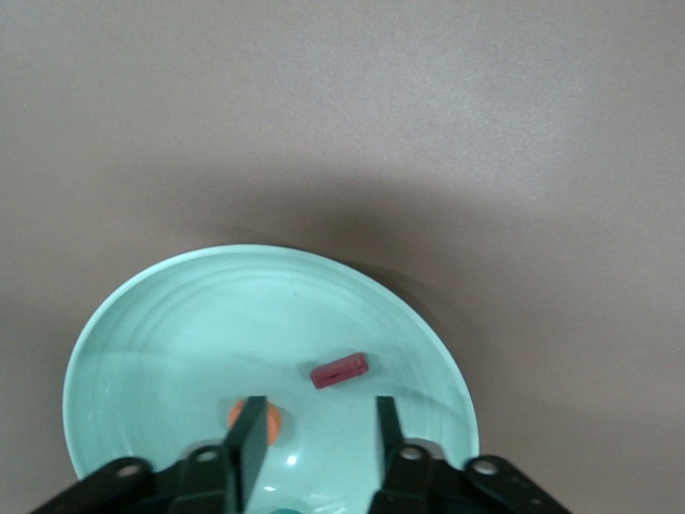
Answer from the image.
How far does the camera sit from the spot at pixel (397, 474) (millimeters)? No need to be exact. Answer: 104 millimeters
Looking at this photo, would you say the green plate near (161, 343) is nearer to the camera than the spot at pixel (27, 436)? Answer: yes
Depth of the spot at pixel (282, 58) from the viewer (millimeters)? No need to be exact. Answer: 176 millimeters
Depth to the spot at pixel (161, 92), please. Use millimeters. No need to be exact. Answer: 184 millimeters
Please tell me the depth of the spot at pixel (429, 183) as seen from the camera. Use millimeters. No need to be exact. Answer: 184 millimeters
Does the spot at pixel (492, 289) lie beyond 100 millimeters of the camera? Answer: yes
